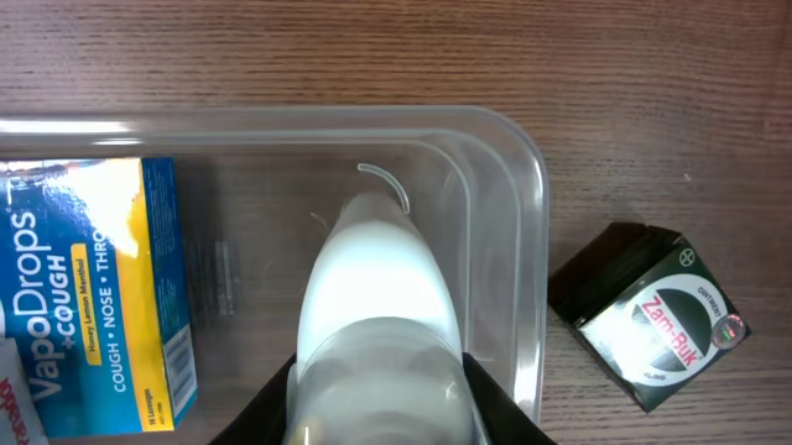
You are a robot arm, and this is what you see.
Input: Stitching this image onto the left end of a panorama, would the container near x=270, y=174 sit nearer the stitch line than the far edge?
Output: No.
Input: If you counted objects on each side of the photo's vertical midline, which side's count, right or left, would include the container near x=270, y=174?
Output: Left.
